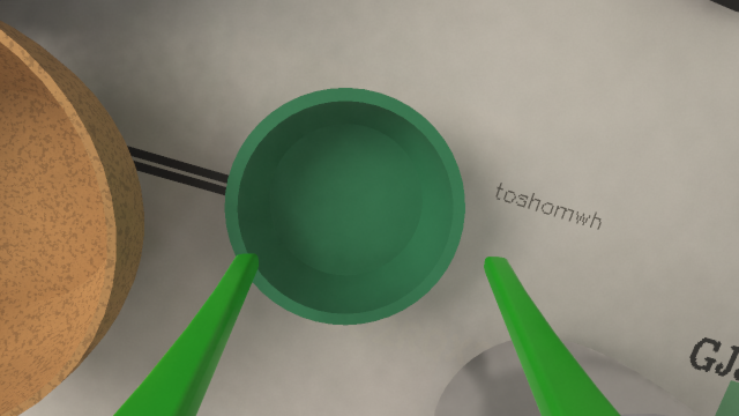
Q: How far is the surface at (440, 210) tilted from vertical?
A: Approximately 15°
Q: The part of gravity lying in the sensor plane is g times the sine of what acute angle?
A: Approximately 10°
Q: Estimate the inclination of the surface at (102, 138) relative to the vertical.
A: Approximately 3°
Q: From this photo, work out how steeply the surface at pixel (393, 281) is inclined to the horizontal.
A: Approximately 73°
